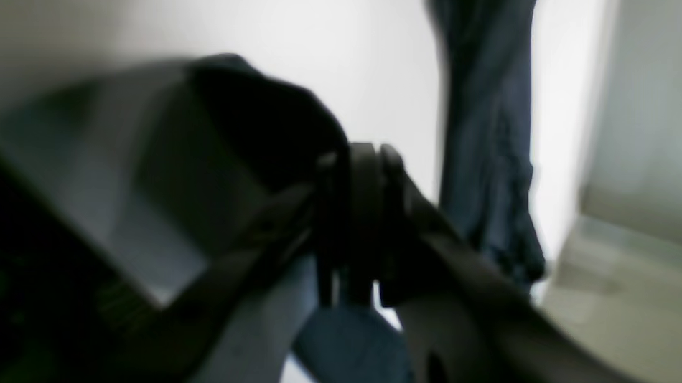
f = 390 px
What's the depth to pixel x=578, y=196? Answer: 83.4 centimeters.
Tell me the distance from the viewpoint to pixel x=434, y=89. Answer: 29.2 centimeters.
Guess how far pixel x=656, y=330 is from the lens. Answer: 80.9 centimeters.
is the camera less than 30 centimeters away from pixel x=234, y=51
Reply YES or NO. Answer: YES.
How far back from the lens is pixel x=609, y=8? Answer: 58.0 centimeters.
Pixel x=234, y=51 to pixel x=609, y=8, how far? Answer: 65.4 centimeters.
